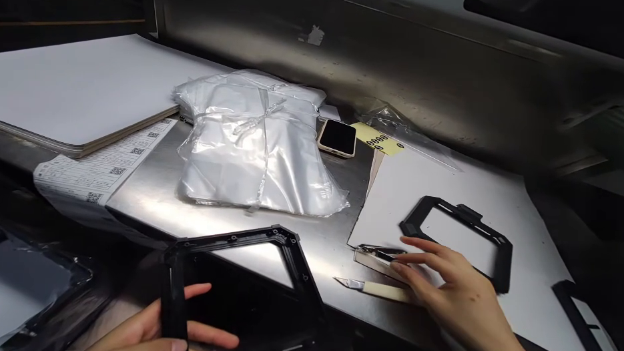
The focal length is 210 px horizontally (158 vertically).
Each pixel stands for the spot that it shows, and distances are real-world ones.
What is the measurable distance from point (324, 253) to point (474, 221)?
0.286 meters

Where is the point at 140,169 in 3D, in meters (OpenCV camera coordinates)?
(-0.217, -0.011, 0.225)

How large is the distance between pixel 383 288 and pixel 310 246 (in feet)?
0.294

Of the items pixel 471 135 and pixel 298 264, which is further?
pixel 471 135

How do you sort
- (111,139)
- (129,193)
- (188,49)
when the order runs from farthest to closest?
1. (188,49)
2. (111,139)
3. (129,193)

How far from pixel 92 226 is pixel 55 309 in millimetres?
126

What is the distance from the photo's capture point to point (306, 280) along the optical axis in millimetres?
213

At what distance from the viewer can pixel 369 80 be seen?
55.4cm

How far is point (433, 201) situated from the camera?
1.319 ft

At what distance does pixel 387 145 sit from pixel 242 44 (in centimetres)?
48.2

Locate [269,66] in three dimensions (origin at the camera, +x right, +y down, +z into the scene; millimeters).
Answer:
(-112, -382, 553)

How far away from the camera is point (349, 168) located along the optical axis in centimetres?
41.4

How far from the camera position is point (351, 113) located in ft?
2.024

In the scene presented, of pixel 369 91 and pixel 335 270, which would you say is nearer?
pixel 335 270

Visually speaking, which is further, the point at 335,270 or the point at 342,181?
the point at 342,181

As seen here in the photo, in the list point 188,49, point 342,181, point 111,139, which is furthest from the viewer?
point 188,49

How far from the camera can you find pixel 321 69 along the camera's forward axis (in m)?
0.541

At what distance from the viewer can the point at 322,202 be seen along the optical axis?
0.297m

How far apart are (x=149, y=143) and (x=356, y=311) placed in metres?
0.370

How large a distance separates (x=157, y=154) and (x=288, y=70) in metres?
0.465

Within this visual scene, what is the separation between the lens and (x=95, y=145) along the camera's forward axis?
19.6 cm

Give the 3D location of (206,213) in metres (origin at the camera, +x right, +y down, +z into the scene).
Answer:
(-0.121, 0.060, 0.224)

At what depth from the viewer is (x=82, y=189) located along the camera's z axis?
17.2 cm
